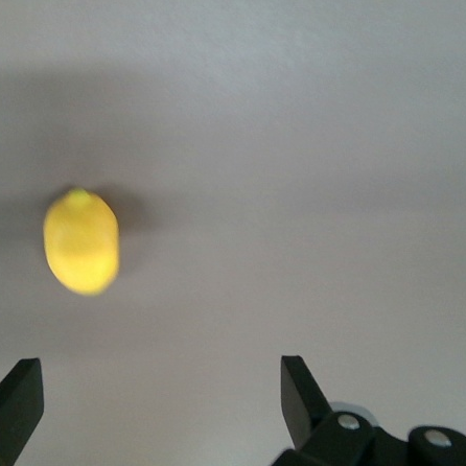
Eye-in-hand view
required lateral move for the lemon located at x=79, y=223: Left
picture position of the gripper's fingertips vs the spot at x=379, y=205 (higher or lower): Lower
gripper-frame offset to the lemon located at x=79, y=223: Left: 2.9 inches, up: 1.5 inches and forward: 6.2 inches
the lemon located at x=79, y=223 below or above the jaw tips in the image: Above
